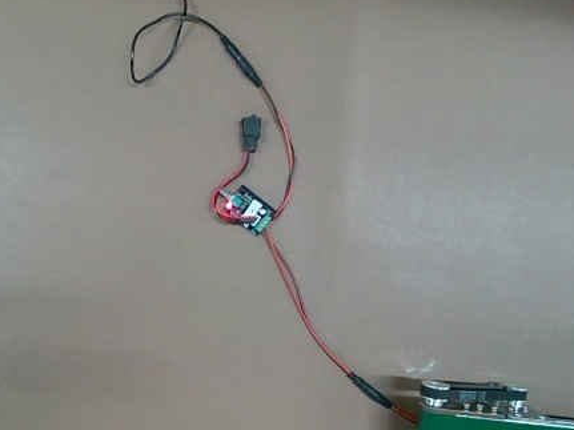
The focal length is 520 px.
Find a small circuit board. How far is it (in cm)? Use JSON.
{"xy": [243, 204], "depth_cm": 56.5}
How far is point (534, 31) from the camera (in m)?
0.558
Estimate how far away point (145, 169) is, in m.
0.574
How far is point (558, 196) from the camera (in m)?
0.569
